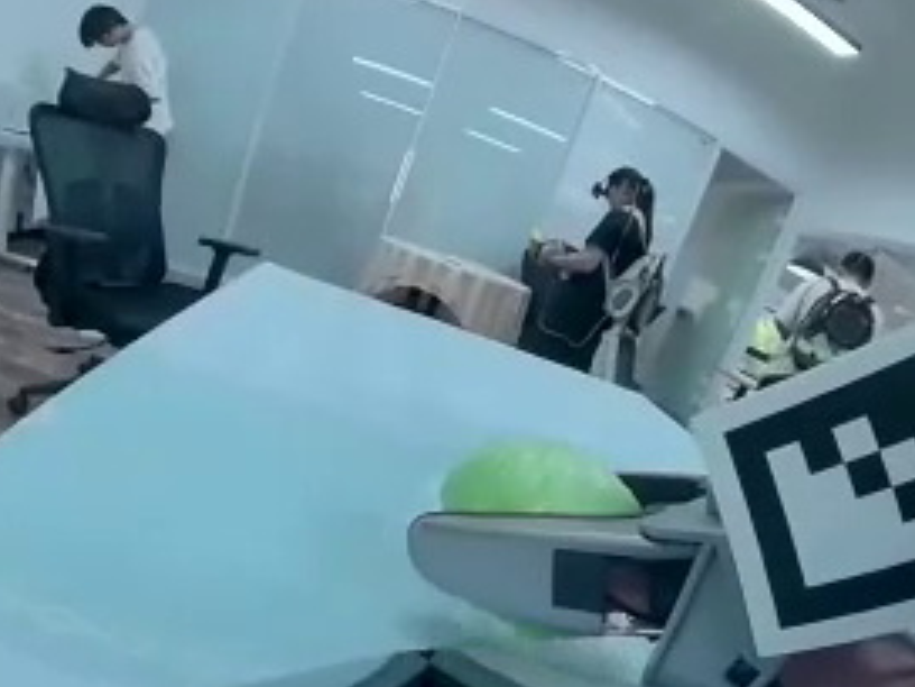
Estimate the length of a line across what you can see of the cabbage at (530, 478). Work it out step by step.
Physical size ~ 7.5 cm
Endpoints: (445, 478), (617, 478)
Apparent size = 617 - 445 = 172 px
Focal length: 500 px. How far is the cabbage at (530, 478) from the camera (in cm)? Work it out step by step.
Distance = focal length * physical size / apparent size = 500 * 7.5 / 172 = 21.8 cm
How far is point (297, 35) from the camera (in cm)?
280.3
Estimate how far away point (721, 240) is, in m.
4.177
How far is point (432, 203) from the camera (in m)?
3.333
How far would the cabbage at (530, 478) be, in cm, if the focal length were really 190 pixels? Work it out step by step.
Distance = focal length * physical size / apparent size = 190 * 7.5 / 172 = 8.3 cm
